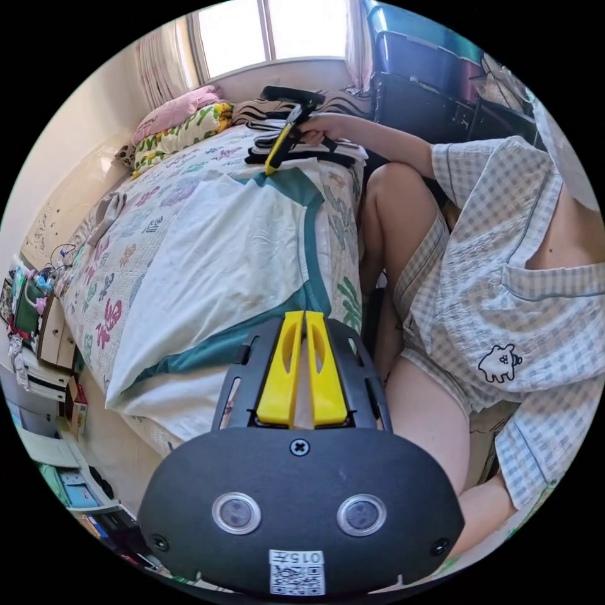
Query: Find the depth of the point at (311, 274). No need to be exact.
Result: 25 centimeters
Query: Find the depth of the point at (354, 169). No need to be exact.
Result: 43 centimeters
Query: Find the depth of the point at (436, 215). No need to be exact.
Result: 36 centimeters
